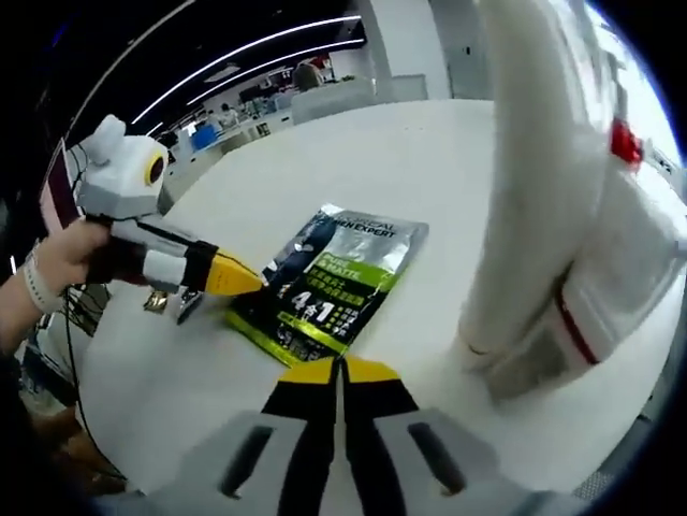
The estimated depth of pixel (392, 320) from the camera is 139 millimeters.
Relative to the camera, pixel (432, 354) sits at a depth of 117 millimeters.
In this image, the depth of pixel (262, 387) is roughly 125 millimeters.
